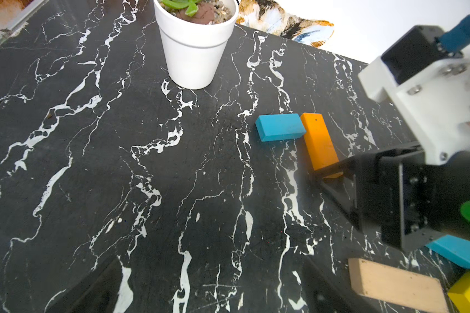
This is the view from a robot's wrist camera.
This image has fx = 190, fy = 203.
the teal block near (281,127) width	0.033 m
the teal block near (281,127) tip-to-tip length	0.063 m
